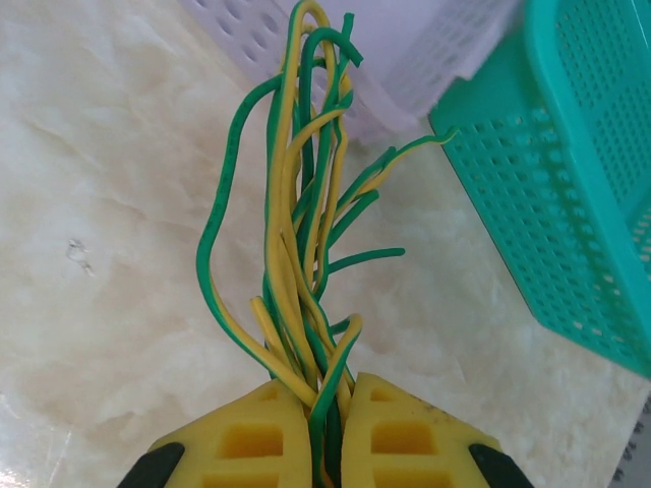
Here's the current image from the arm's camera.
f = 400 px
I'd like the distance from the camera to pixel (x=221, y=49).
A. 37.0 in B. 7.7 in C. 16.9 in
B. 7.7 in
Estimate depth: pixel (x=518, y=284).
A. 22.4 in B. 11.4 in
B. 11.4 in
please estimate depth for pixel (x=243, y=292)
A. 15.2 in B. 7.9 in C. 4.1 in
B. 7.9 in
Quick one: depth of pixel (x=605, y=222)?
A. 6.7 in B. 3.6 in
A. 6.7 in
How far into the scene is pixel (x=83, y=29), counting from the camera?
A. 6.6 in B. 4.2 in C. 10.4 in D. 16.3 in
A. 6.6 in
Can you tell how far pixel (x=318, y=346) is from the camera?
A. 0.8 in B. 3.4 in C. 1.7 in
B. 3.4 in
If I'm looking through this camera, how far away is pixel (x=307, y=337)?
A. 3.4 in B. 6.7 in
A. 3.4 in
